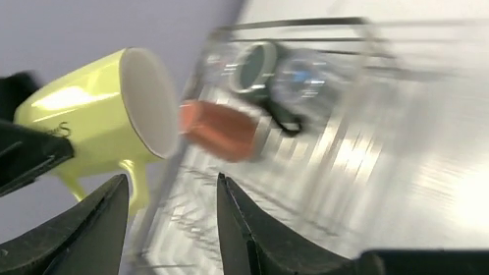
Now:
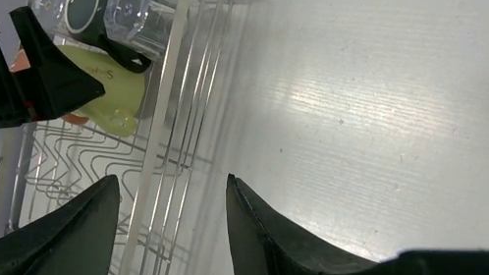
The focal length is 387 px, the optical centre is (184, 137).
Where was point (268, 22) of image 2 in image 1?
[443, 100]
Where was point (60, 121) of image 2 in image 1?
[208, 168]
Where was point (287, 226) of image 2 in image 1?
on the gripper
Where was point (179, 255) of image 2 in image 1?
out of view
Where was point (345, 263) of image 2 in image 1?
on the gripper
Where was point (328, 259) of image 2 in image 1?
on the gripper
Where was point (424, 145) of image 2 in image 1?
out of view
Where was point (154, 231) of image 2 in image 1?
out of view
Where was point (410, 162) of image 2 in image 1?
out of view
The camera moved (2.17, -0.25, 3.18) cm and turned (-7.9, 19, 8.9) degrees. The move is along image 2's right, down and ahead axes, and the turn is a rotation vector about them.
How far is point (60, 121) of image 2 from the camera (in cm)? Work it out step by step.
Same point in image 1: (208, 168)
Lens distortion: small
Corrected for the turn = (208, 168) rotated by (7.9, -19, -8.9) degrees = (78, 120)
Parallax in x = 78 - 60 = 18 px
Pixels from centre = 78 - 184 = -106 px
Depth = (focal length * move right - pixels from centre * move ahead) / parallax = (387 * 2.17 - (-106) * 3.18) / 18 = (839.79 - (-337.08)) / 18 = 1176.87 / 18 = 65.4 cm
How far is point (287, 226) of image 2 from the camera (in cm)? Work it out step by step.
Same point in image 1: it moves with the camera, so can't triangulate
Depth: about 9.4 cm
